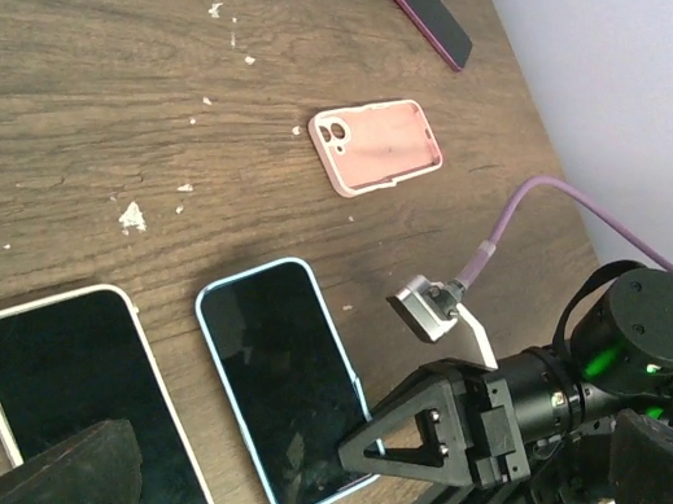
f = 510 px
Operator: Now determine: the surface at (601, 499) or the surface at (444, 381), which is farther from the camera?
Robot: the surface at (601, 499)
Operator: How far away from the viewer does the surface at (140, 315) sit? No need to be exact.
Robot: 30 cm
Operator: Would you say the surface at (217, 324) is behind the surface at (463, 96), depth-wise, from the camera's view?
Robot: no
Operator: In this image, which is closer: the surface at (274, 183) or the surface at (274, 498)?
Robot: the surface at (274, 498)
Operator: How far is the surface at (274, 183) to the surface at (444, 381)? No need to be exact.
Robot: 20 cm
